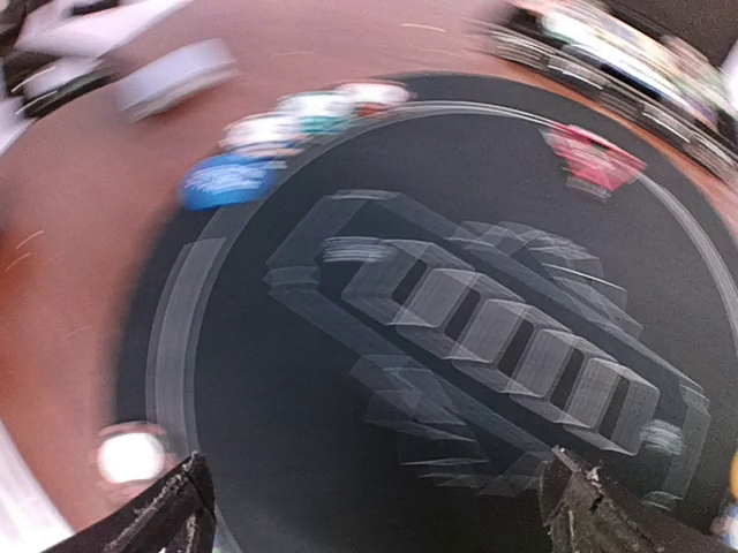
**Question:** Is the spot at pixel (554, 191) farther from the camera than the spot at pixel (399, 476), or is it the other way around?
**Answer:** the spot at pixel (554, 191)

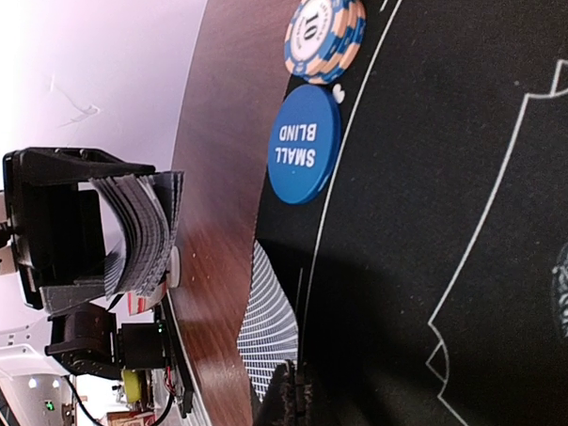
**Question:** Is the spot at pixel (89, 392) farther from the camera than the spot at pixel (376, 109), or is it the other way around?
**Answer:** the spot at pixel (89, 392)

